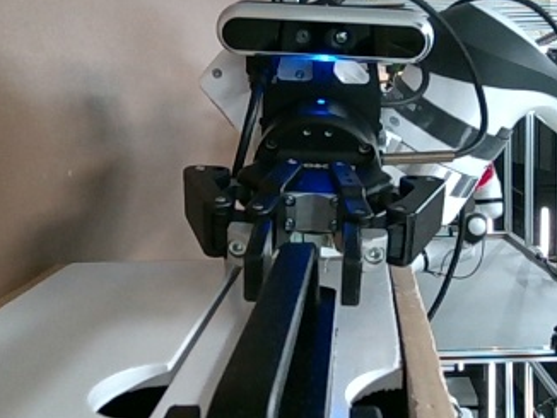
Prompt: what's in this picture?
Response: a robot arm with a black two-fingered gripper and a camera mounted above it, reaching down over some white boards and a long dark bar.

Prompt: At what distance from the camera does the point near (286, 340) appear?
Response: 170 millimeters.

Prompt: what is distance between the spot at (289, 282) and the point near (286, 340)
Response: 44 millimeters.

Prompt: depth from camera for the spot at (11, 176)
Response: 361 millimeters.

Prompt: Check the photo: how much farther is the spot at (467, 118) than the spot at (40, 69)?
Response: 173 millimeters.

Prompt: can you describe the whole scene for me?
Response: a black robotic gripper with a camera on top sits in the middle, attached to a white and grey robot arm. below it are white panels with rounded cutouts and a long dark bar running toward the viewer. there's a plain wall on the left and a metal frame with cables on the right.

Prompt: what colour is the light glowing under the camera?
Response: it's blue.

